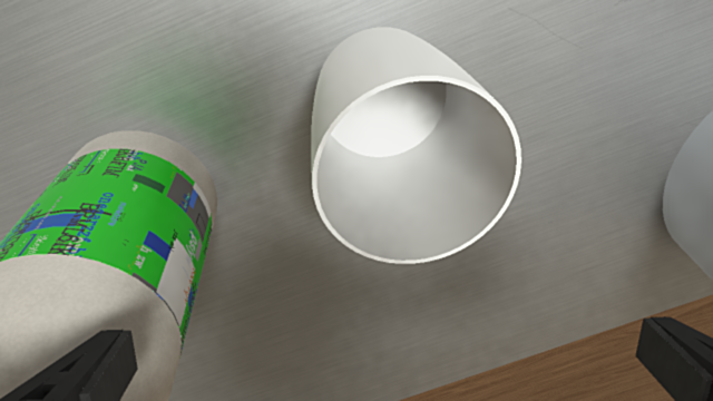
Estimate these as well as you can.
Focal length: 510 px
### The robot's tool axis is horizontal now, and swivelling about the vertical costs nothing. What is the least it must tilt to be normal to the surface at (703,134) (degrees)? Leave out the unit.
3

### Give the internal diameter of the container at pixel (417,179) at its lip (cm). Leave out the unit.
5

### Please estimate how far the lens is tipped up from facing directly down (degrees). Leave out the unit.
31

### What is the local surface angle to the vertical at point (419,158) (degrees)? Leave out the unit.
5

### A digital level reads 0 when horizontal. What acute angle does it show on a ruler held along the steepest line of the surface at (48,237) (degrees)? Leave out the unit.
90

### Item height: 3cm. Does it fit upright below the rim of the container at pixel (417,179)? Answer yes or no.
yes

